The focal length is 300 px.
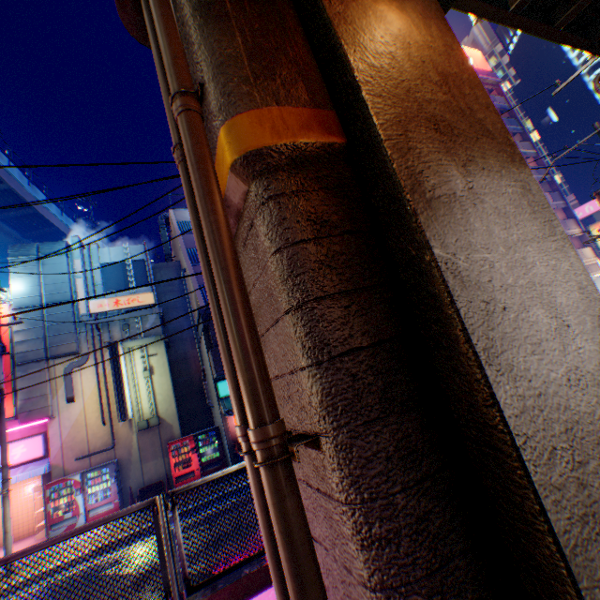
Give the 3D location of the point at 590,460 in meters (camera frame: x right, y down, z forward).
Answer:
(1.64, 0.91, 1.70)

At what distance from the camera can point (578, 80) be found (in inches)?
2196

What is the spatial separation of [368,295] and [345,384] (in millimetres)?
613

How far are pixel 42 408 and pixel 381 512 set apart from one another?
15983mm

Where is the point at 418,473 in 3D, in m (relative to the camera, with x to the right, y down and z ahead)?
(0.68, 1.00, 1.73)

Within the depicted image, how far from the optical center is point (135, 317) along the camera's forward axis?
15062mm

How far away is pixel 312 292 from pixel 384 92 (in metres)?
1.60

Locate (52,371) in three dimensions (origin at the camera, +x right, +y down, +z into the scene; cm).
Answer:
(-1106, 321, 1344)

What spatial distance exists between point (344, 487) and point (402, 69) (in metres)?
3.06

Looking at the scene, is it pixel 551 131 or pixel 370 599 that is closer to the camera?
pixel 370 599

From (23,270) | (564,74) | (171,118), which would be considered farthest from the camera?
(564,74)

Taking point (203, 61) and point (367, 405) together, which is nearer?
point (367, 405)

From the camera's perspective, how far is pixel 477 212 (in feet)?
6.94

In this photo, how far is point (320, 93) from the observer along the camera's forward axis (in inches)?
96.9

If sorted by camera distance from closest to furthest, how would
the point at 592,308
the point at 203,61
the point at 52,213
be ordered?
the point at 592,308, the point at 203,61, the point at 52,213

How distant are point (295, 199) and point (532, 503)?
222 centimetres

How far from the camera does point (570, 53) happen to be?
5622 centimetres

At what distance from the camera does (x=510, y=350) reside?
1.77m

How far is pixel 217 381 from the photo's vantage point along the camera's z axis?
45.7 feet

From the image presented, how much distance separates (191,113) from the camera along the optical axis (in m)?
2.44

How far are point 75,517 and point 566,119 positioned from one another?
87.9 m

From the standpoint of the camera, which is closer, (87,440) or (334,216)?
(334,216)

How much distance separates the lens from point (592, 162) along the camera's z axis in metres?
56.0
